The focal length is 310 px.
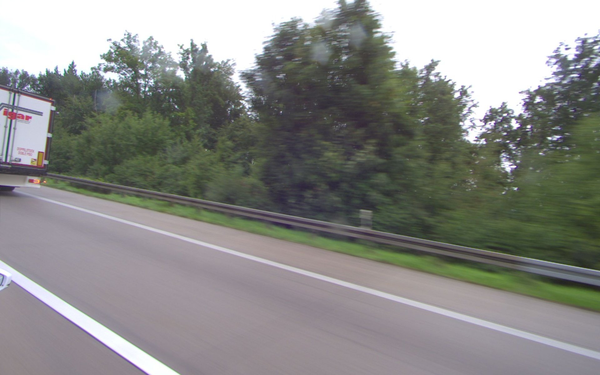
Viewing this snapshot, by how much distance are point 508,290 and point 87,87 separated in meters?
15.7

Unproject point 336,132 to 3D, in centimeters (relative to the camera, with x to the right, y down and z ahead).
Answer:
(160, -277, 1402)

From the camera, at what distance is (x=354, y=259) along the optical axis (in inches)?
328

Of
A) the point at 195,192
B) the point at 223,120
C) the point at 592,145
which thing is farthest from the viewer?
the point at 223,120

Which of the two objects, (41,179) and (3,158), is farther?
(41,179)

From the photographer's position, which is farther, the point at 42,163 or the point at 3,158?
the point at 42,163

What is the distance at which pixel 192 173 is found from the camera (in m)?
19.3

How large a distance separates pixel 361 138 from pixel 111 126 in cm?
2487

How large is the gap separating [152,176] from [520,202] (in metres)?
21.4

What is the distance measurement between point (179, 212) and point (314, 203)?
19.6 feet

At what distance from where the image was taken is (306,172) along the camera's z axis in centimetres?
1376

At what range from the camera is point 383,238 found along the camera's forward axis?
8.99 meters

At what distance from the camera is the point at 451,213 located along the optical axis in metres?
11.6

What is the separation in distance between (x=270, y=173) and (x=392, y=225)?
252 inches

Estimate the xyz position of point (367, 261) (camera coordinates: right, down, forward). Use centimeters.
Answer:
(177, 169, 820)

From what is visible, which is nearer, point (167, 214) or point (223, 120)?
point (167, 214)

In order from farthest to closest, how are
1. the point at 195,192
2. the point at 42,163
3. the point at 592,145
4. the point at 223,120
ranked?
the point at 223,120 > the point at 195,192 > the point at 42,163 > the point at 592,145

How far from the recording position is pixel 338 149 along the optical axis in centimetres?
1329

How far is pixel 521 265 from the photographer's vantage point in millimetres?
7226

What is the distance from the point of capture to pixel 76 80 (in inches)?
482

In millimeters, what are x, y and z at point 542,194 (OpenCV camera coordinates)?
(8502, -44, 10882)

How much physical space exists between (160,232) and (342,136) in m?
8.15

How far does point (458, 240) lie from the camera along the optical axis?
1082 cm
